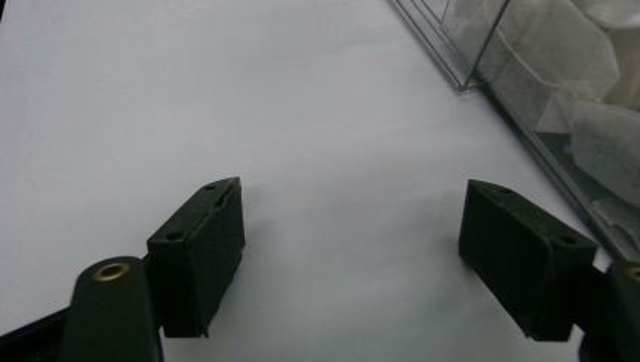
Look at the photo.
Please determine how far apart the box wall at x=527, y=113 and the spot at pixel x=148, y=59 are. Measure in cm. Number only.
16.2
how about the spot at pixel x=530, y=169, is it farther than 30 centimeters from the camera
No
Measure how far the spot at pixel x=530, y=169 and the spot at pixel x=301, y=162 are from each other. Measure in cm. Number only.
8.5
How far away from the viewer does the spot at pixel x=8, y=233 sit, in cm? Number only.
11.1
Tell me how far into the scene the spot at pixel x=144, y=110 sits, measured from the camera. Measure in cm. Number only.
13.7
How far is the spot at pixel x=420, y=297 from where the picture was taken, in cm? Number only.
9.9
